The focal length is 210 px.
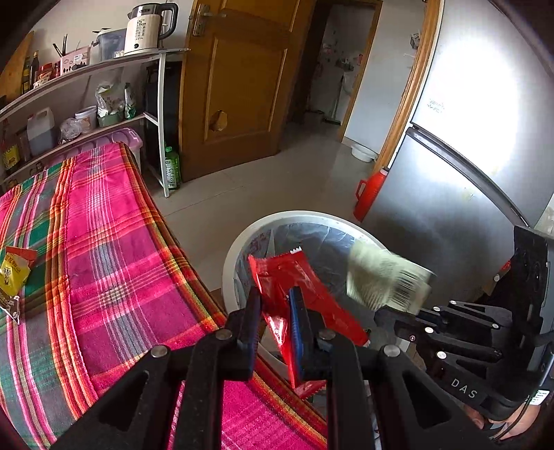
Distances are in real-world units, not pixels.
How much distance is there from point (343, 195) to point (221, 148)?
0.841m

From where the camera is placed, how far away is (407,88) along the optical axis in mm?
710

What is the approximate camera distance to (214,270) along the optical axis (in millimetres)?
769

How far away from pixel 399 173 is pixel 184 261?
23.34 inches

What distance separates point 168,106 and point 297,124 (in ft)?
6.603

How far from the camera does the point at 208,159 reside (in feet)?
3.686

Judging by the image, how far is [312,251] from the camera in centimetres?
34.3

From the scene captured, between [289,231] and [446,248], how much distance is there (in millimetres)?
489

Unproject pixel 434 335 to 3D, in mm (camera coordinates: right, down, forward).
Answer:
(108, 66, 101)

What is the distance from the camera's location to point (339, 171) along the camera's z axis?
1.626 m

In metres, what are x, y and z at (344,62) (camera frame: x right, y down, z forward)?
(1.118, -2.773, 2.369)

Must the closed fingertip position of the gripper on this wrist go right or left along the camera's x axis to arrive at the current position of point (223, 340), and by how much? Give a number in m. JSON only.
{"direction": "left", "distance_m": 0.019}

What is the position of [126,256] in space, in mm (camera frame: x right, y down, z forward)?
(-127, 16, 152)

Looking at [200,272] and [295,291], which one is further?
[200,272]

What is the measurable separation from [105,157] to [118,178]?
0.102m

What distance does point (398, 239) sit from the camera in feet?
1.921

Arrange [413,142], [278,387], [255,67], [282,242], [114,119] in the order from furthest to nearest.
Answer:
[255,67] → [114,119] → [413,142] → [282,242] → [278,387]

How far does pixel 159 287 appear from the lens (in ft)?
0.468

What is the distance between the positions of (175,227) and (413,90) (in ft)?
4.353

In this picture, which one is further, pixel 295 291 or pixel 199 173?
pixel 199 173

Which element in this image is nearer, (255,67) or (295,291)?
(295,291)

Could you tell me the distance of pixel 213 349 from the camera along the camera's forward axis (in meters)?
0.067

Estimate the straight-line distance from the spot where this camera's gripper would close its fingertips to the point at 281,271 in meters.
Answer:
0.015

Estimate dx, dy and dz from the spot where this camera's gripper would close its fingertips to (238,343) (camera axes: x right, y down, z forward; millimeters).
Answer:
(-13, 6, -56)

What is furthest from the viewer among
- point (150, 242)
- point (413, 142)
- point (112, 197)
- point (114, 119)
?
point (114, 119)

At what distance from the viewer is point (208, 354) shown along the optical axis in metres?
0.064

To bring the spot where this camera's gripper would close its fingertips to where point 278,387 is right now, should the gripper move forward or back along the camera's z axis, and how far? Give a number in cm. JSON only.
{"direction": "back", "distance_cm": 2.0}
